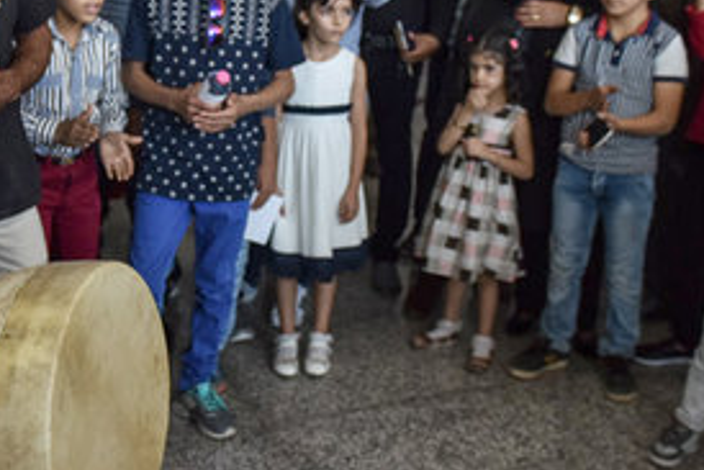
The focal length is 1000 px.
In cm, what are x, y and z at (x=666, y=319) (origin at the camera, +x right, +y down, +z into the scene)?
(139, 37, 462)

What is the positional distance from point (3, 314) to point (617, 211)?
105 inches

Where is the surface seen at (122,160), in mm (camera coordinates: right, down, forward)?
(-741, -240, 3148)

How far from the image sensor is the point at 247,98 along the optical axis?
124 inches

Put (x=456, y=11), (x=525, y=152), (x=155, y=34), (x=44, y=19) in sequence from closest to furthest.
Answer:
(x=44, y=19) < (x=155, y=34) < (x=525, y=152) < (x=456, y=11)

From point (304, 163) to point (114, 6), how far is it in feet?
3.12

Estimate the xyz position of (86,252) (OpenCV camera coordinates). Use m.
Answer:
(-0.90, 0.06, 3.32)

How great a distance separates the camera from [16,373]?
1.52 metres

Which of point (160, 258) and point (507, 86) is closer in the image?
point (160, 258)

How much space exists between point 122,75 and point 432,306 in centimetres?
189

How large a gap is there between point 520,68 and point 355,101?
68 cm

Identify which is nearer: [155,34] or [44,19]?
[44,19]

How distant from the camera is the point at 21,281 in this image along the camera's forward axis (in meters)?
1.66

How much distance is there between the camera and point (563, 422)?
143 inches

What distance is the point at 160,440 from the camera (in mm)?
2030

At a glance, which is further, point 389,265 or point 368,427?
point 389,265

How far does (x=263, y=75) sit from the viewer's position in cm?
324

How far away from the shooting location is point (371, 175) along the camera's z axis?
6238 millimetres

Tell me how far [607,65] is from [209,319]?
1693mm

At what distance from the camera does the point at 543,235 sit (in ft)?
13.9

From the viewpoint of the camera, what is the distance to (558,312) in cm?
400

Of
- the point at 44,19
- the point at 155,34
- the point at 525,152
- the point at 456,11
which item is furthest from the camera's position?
the point at 456,11

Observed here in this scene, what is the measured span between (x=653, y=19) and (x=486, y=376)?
57.5 inches
